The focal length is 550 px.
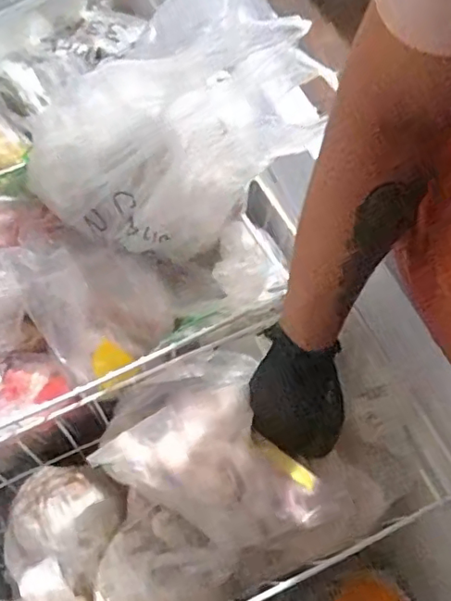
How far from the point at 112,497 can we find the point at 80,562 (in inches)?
2.91

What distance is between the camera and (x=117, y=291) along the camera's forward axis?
0.601 meters

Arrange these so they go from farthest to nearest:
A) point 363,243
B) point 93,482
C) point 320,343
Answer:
1. point 93,482
2. point 320,343
3. point 363,243

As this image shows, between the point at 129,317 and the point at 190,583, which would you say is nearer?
the point at 190,583

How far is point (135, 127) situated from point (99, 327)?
0.676 feet

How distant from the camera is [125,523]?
1.818ft

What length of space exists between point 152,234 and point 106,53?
0.270 meters

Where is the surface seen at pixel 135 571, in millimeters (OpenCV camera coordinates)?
(-87, 265, 506)

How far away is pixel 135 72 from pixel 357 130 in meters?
0.249

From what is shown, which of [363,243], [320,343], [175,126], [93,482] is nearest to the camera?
[363,243]

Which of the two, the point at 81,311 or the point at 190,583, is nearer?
the point at 190,583

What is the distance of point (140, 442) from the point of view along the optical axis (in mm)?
511

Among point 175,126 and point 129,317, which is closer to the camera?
point 175,126

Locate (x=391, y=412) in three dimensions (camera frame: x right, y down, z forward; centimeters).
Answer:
(15.5, 10.7, 51.7)

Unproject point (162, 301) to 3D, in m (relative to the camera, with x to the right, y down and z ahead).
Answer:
(-0.070, 0.003, 0.604)

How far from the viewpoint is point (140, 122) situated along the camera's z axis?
0.536m

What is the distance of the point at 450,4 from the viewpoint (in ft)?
0.911

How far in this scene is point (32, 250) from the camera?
590mm

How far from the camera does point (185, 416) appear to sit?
1.774 ft

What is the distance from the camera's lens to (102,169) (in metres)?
0.551

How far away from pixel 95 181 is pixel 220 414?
262 millimetres

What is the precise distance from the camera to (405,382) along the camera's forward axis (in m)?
0.515

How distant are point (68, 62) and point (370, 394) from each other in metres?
0.517
